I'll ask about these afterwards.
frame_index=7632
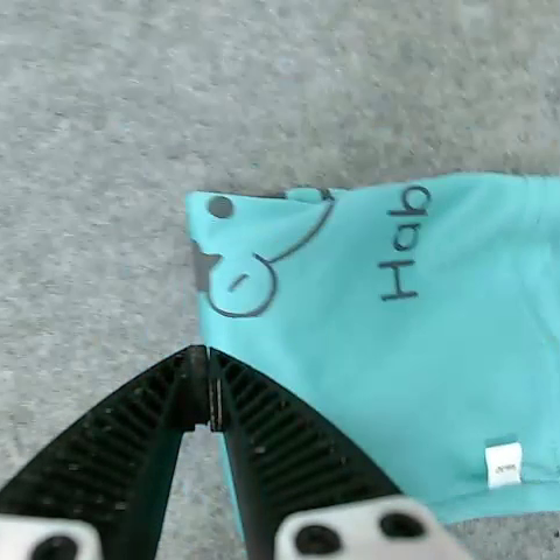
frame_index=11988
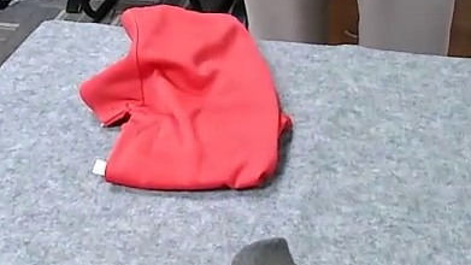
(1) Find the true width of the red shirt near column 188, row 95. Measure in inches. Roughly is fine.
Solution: 9 inches
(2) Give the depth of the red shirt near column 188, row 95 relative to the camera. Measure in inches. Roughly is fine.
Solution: 24 inches
